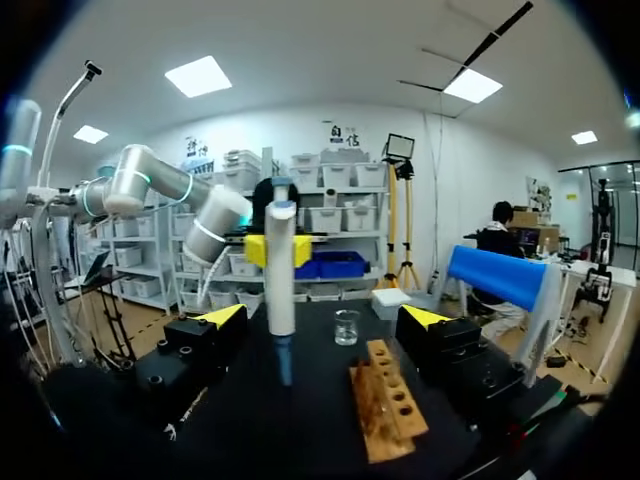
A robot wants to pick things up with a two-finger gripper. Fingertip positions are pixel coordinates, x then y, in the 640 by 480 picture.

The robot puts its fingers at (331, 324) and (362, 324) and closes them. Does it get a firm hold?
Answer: Yes

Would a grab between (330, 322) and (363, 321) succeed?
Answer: Yes

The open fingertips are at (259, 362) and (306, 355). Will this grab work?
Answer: Yes

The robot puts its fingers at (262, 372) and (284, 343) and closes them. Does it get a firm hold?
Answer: Yes

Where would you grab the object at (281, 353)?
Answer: [[273, 350], [291, 362]]

